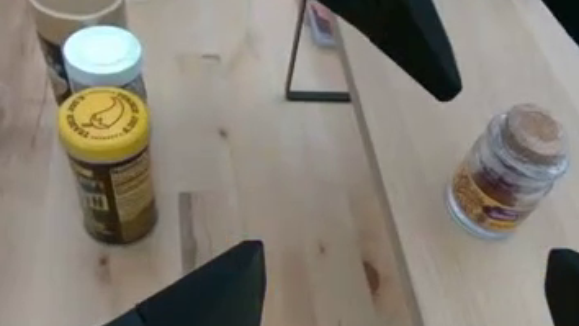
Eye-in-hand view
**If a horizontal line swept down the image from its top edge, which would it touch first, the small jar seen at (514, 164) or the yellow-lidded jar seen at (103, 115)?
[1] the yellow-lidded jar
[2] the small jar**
[1] the yellow-lidded jar

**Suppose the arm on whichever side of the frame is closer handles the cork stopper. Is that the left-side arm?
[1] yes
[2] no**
[2] no

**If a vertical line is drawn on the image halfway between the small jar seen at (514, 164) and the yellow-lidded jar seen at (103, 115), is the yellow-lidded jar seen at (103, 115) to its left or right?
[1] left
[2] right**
[1] left

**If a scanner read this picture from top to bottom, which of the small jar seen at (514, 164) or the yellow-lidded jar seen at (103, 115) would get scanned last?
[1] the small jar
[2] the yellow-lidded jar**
[1] the small jar

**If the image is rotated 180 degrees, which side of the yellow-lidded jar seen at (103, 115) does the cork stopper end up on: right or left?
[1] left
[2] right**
[1] left

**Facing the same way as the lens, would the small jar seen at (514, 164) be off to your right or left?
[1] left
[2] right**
[2] right

